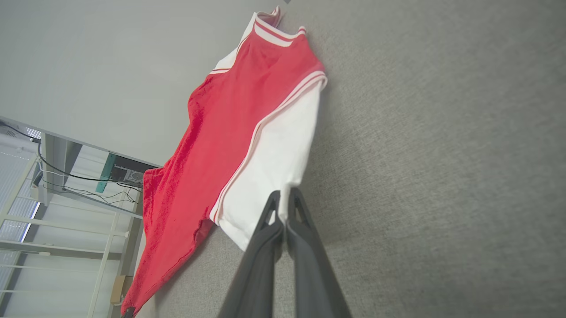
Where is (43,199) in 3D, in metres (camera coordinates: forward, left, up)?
(1.092, 1.260, -0.221)

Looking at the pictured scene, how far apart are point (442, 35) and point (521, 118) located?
0.063 metres

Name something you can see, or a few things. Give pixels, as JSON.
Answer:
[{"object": "white cloth", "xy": [274, 159]}]

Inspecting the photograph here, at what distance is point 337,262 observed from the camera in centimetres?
12.1

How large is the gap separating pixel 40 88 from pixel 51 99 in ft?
0.151

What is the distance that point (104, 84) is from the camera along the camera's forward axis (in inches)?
27.71

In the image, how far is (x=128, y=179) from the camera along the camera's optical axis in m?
1.323

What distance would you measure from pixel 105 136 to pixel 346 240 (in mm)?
1112

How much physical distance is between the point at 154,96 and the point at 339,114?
31.55 inches

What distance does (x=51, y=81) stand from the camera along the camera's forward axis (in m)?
0.678

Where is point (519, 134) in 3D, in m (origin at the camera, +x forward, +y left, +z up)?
(0.080, -0.090, 0.009)

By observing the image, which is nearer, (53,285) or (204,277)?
(204,277)

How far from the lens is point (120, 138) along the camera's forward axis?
919mm

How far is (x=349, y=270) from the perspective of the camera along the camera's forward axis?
0.375 feet

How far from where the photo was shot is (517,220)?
0.074m

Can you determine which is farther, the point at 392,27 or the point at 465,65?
the point at 392,27

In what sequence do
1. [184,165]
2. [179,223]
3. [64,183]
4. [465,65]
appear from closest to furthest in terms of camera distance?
[465,65] → [179,223] → [184,165] → [64,183]

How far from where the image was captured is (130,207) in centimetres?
170.7
